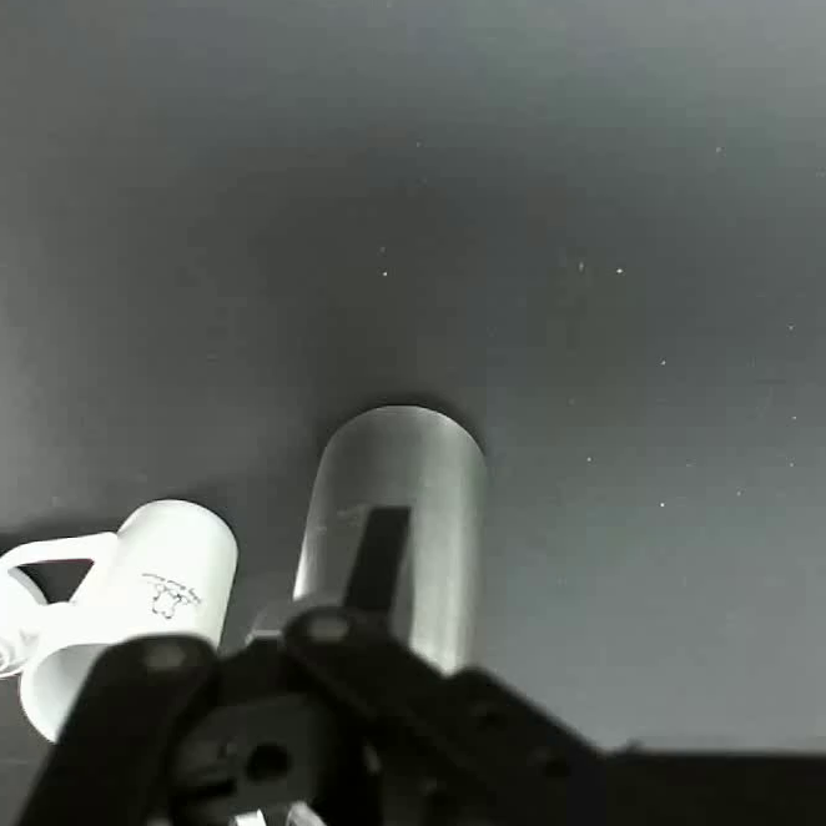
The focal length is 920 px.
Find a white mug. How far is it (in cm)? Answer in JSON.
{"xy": [156, 584], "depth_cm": 46.5}
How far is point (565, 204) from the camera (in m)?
0.456
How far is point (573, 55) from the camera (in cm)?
42.1
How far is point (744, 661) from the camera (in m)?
0.622
